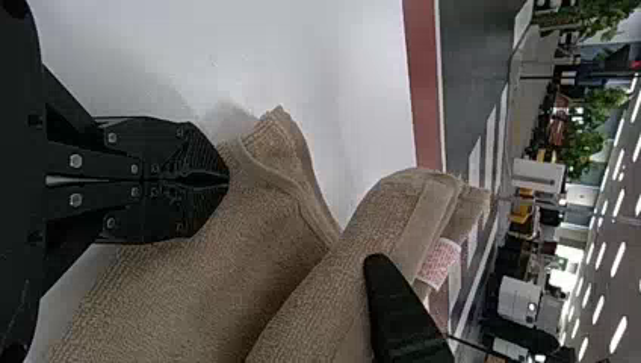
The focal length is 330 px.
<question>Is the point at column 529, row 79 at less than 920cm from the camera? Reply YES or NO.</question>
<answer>YES.</answer>
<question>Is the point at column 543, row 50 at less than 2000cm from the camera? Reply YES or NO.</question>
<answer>YES.</answer>
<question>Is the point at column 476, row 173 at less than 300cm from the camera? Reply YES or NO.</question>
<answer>NO.</answer>
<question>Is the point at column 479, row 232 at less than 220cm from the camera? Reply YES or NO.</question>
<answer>NO.</answer>
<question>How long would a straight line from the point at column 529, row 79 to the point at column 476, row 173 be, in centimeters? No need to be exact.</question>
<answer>Estimated: 298cm.</answer>
